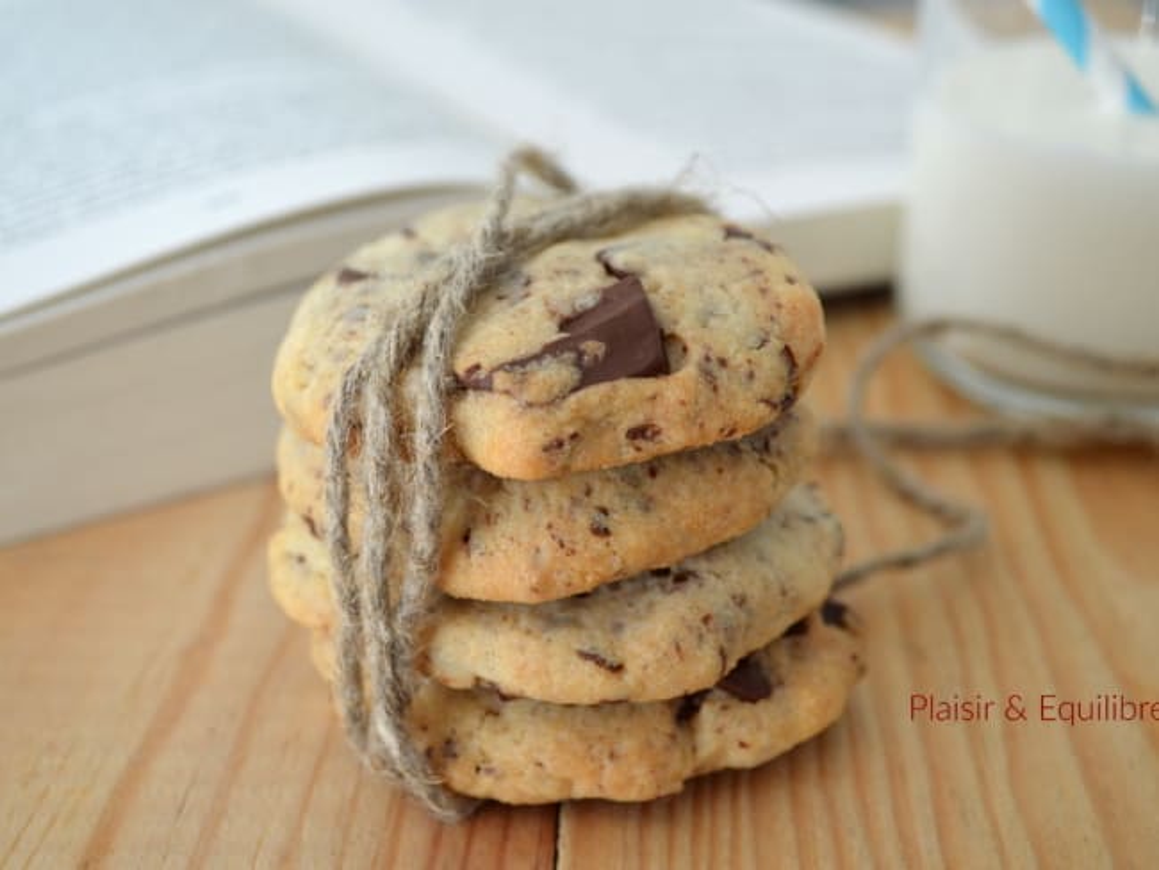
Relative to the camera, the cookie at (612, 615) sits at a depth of 246 mm.
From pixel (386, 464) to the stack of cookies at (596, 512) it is 26 mm.
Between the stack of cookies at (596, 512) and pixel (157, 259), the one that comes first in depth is the stack of cookies at (596, 512).
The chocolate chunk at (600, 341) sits 236 mm from the camera.
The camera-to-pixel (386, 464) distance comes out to 235 mm.
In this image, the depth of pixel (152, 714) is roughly 281 mm.
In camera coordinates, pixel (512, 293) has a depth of 247 mm.
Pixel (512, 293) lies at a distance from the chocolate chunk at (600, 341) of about 17 mm.
